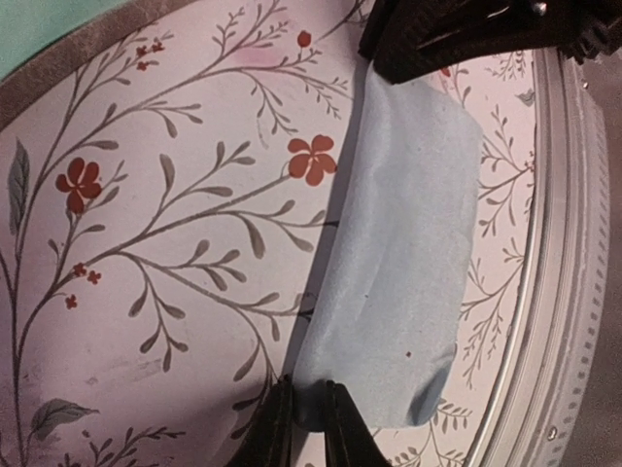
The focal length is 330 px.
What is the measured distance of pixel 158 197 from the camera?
0.089m

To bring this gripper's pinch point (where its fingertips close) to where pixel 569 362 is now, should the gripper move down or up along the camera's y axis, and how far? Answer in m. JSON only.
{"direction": "down", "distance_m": 0.034}

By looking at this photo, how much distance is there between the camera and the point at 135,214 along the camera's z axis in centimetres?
8.6

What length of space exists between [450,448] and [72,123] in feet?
0.634

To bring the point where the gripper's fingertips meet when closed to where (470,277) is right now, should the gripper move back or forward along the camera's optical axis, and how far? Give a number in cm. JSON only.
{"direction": "forward", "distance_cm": 3.4}

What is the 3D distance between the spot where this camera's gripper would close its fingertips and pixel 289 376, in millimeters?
9

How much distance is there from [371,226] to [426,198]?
0.029 m

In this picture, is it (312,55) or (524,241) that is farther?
(524,241)

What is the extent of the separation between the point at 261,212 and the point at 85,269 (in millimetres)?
56

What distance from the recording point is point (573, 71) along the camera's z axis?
0.202 m

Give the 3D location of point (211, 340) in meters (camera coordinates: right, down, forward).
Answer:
(-0.028, 0.032, 0.090)

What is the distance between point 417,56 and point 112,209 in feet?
0.365

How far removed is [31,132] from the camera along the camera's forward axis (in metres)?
0.075

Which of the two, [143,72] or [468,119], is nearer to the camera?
[143,72]

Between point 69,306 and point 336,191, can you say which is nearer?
point 69,306

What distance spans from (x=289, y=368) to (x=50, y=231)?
84mm

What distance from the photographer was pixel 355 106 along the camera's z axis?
11.5 centimetres

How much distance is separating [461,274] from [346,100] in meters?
0.082

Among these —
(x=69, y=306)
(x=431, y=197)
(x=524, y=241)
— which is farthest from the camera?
(x=524, y=241)

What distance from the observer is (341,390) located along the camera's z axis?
87 mm

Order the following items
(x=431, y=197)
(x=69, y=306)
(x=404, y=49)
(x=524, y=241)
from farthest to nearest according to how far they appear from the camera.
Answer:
(x=524, y=241) > (x=431, y=197) > (x=404, y=49) > (x=69, y=306)

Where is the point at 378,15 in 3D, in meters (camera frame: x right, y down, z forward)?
(0.025, -0.075, 0.098)

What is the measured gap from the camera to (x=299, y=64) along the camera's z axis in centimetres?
10.9

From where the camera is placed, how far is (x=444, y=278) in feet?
0.398

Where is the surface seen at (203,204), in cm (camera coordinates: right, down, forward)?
(-3.0, -0.7, 9.3)

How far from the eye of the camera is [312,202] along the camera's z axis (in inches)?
4.15

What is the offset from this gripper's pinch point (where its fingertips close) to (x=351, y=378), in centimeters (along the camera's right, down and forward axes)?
(1.4, -0.2, 0.9)
